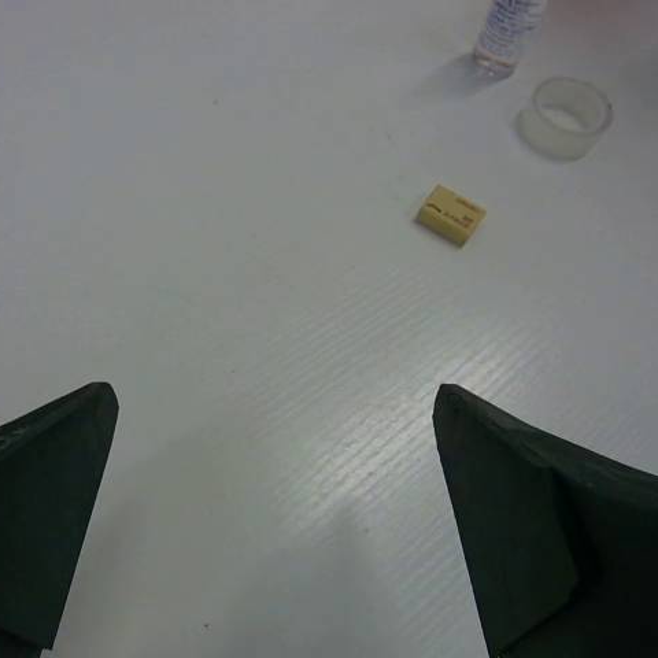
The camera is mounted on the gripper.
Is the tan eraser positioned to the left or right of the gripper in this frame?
right
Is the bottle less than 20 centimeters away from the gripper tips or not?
nope
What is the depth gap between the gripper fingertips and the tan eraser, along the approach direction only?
15.9 centimeters
